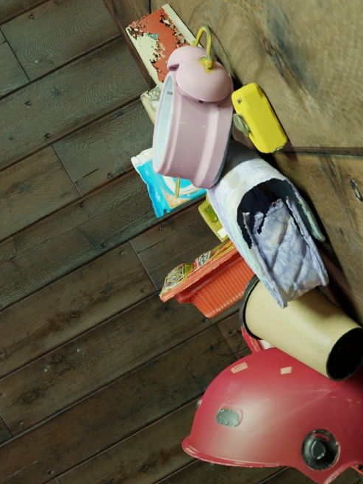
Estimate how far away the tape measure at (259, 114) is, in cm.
56.4
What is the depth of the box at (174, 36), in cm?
78.9
